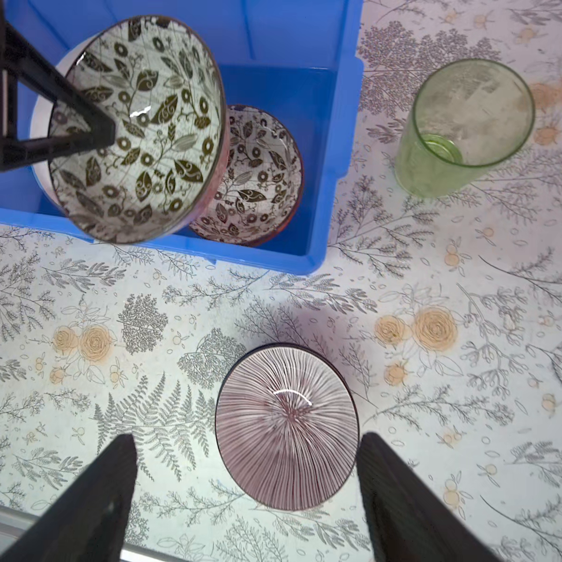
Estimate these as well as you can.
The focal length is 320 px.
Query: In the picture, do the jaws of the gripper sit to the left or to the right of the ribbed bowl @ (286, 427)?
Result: left
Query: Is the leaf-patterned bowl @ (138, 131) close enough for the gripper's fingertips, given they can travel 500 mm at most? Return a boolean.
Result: true
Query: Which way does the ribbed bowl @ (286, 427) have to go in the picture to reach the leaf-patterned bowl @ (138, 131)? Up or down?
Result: up
